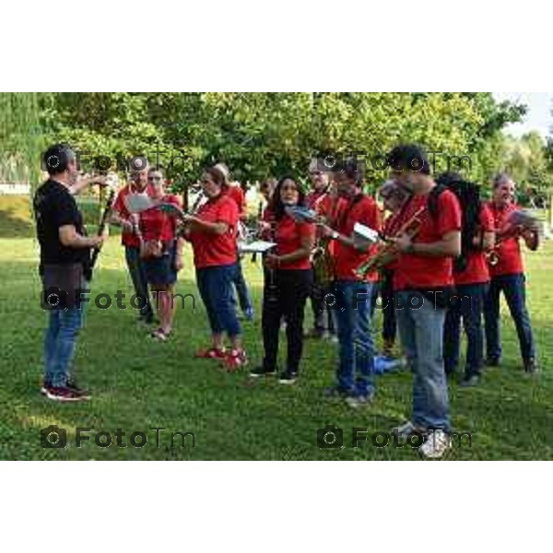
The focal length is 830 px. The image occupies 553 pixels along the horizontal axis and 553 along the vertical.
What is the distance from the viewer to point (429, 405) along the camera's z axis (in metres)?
5.21

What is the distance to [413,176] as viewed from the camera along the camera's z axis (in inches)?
197

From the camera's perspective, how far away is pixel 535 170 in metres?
29.4

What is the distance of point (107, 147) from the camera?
22234 mm

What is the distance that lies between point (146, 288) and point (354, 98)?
9.16m

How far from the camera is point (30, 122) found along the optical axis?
15047 millimetres

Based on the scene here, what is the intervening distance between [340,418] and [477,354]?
1.71 metres

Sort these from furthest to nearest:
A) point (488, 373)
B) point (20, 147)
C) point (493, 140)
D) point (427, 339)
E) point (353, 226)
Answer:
point (493, 140) > point (20, 147) > point (488, 373) > point (353, 226) > point (427, 339)

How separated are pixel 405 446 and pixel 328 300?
2.71 metres

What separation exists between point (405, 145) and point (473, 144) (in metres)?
23.3

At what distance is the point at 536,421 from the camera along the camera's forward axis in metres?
5.87

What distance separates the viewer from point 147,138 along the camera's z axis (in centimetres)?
2309

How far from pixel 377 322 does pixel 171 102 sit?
13.6 metres

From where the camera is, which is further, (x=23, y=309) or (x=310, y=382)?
(x=23, y=309)

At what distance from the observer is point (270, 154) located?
18.5 m

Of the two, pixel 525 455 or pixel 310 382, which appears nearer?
pixel 525 455

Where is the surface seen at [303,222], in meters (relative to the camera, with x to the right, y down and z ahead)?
(0.21, -0.42, 6.40)

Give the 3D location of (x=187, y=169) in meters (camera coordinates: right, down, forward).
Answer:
(-2.35, -2.84, 21.95)

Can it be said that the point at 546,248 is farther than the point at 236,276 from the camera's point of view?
Yes

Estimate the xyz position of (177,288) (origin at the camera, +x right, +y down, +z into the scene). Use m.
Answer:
(-1.54, 0.18, 12.89)

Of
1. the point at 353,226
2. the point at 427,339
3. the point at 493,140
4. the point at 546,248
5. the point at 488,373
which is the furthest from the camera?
the point at 493,140

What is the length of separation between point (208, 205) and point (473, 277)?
2.31 m

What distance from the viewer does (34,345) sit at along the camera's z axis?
8.19 metres
